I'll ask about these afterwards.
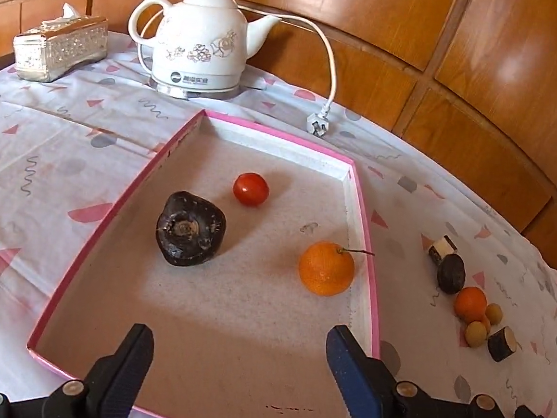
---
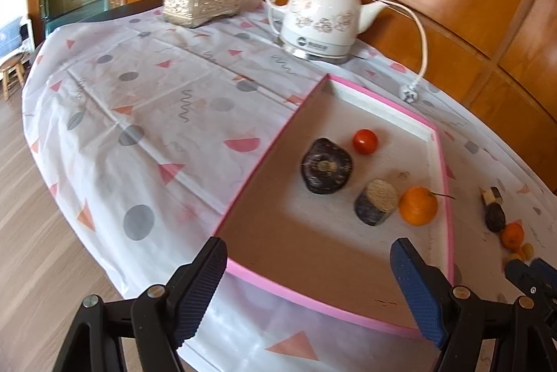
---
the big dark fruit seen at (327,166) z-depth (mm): 219
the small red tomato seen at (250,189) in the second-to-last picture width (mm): 31
